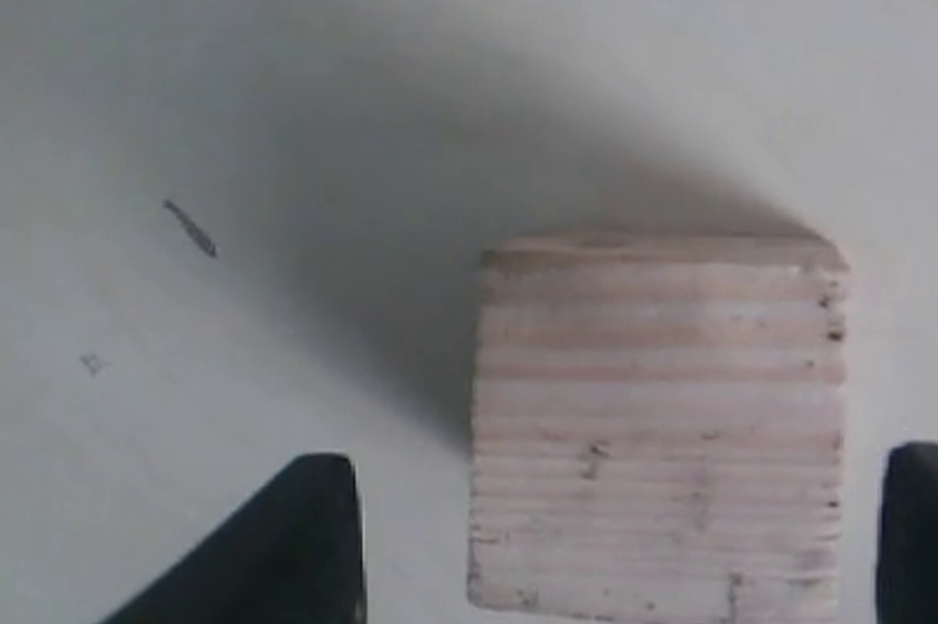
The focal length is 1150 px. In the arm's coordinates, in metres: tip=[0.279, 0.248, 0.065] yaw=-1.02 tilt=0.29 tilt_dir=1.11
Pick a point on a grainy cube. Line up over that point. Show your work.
Grainy cube: at (660, 375)
Spot straight below the gripper: (657, 437)
Offset right in the image: about 0.000 m
Offset up in the image: about 0.008 m
Image right, in the arm's axes = (cos(yaw), sin(yaw)) = (cos(-1.02), sin(-1.02)) = (0.523, -0.852)
Image up, in the arm's axes = (-sin(yaw), cos(yaw)) = (0.852, 0.523)
Move = offset right * image right + offset up * image up = 0.000 * (0.523, -0.852) + 0.008 * (0.852, 0.523) = (0.007, 0.004) m
New position = tip + move = (0.279, 0.248) + (0.007, 0.004) = (0.286, 0.252) m
Distance to move = sqrt(0.007^2 + 0.004^2) = 0.008 m
Lined up before the move (within 0.02 m)? 0.008 < 0.02, so yes
